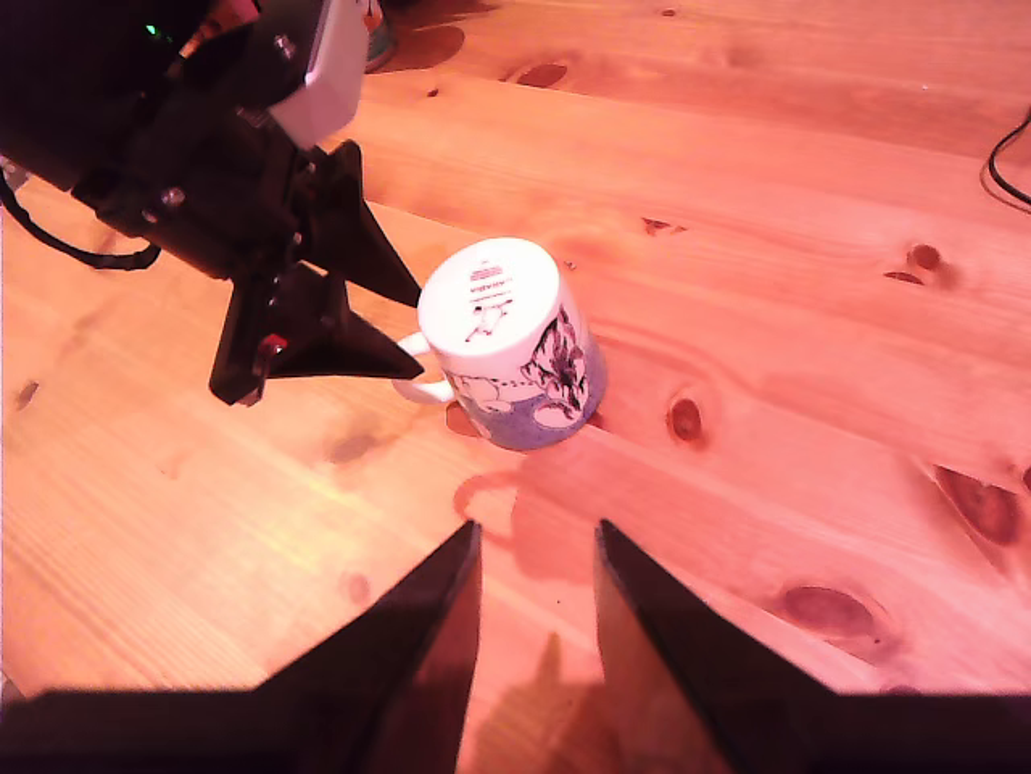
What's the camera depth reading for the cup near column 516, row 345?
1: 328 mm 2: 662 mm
1
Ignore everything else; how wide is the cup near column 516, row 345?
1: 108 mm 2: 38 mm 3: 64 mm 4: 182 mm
1
